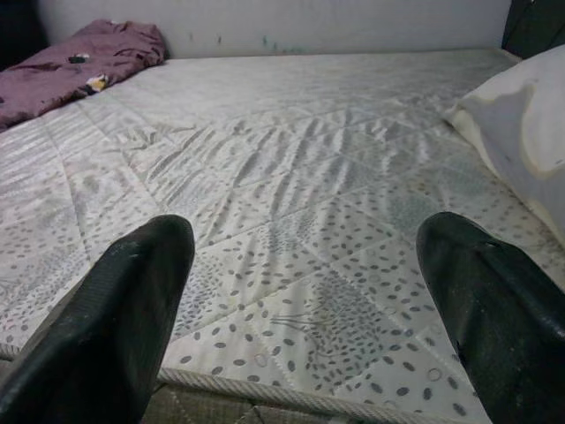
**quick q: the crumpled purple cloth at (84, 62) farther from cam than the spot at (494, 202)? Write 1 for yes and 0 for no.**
1

